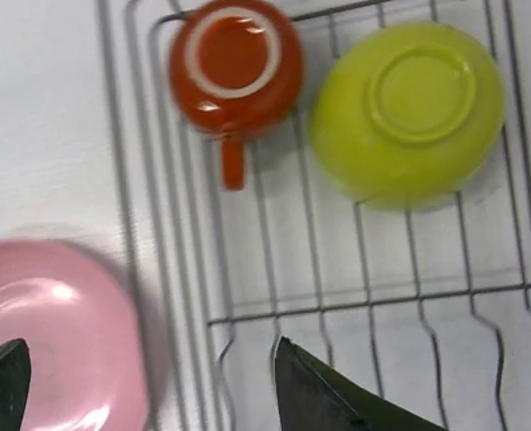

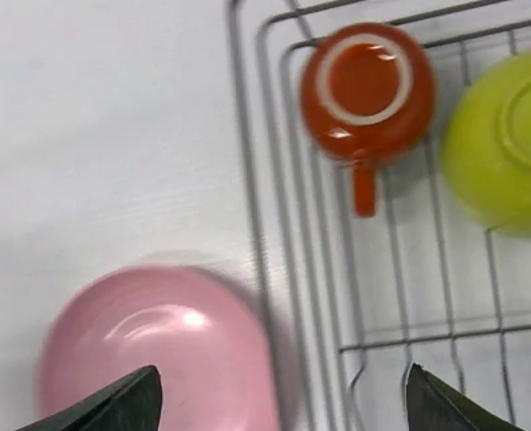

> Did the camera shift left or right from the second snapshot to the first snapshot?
right
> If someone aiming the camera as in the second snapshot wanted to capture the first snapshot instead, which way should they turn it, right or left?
right
